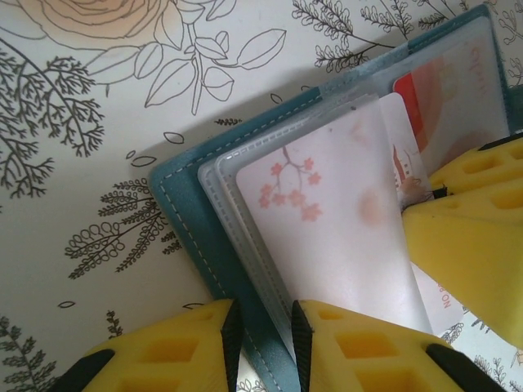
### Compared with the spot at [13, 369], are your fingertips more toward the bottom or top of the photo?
Top.

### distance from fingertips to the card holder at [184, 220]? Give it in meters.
About 0.037 m.

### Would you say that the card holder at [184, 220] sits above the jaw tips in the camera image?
Yes.

